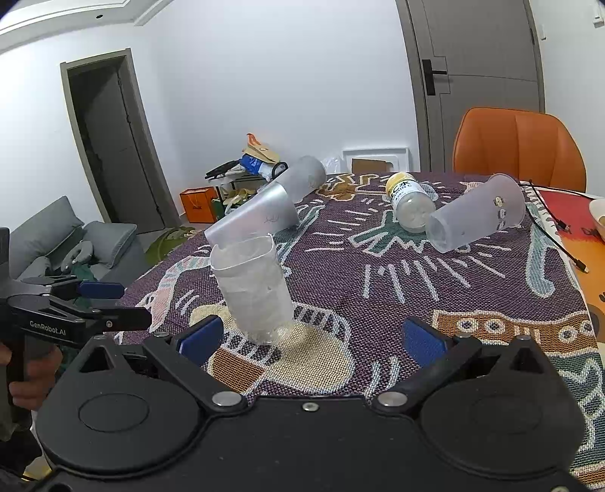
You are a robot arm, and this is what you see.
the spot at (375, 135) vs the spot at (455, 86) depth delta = 42.1 cm
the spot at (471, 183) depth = 52.5 cm
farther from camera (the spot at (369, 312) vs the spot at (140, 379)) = the spot at (369, 312)
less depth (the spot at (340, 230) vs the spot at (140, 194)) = the spot at (340, 230)
